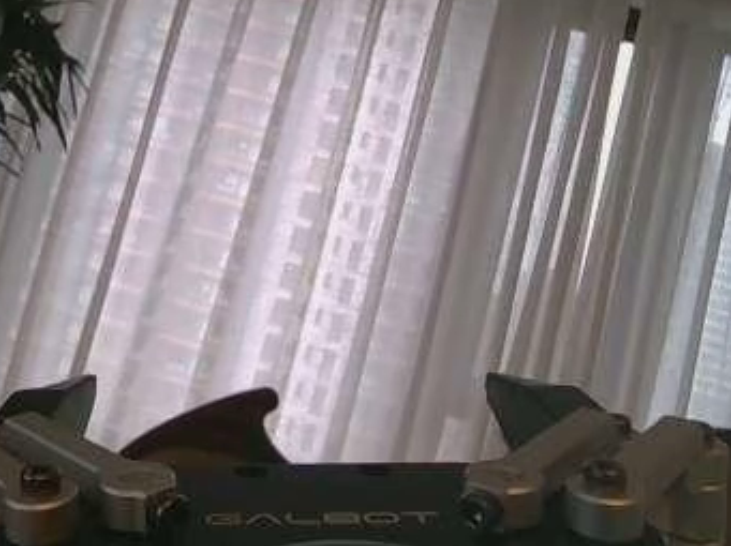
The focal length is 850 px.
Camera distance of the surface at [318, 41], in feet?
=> 8.2 feet.
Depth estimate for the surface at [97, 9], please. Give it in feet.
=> 8.0 feet.
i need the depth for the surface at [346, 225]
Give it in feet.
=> 8.2 feet.
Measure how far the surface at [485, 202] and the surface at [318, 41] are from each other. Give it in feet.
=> 2.3 feet.
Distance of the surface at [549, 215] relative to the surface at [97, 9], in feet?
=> 4.9 feet.
